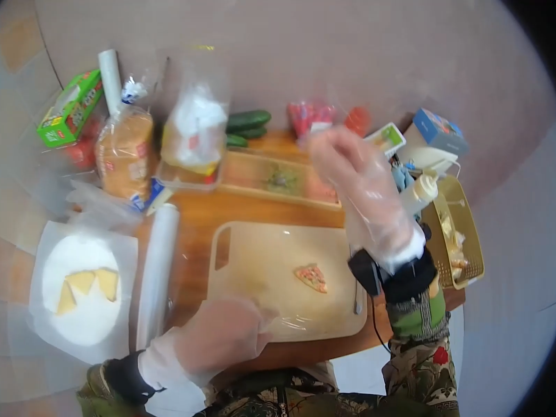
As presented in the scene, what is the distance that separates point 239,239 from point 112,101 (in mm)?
418

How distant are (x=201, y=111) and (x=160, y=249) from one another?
255mm

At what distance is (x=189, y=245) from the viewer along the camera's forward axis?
0.381 metres

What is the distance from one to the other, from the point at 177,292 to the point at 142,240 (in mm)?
140

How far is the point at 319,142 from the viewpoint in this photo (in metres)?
0.202

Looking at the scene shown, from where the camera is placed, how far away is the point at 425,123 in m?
0.465

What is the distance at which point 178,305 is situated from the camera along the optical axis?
32.5 centimetres

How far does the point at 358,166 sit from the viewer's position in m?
0.199

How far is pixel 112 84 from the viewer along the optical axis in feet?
0.960

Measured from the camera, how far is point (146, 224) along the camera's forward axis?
39.1 cm

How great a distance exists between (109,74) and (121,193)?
0.271m

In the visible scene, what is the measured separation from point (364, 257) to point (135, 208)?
0.422 meters

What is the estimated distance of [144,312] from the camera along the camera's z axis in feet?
0.934

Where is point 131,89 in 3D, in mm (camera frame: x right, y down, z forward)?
(-251, -219, 270)

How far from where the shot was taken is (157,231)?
1.156ft

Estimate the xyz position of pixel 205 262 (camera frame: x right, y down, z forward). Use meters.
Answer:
(-0.135, 0.102, 0.374)

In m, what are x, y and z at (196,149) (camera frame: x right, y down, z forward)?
(-0.146, -0.108, 0.357)

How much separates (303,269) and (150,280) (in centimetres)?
28.9
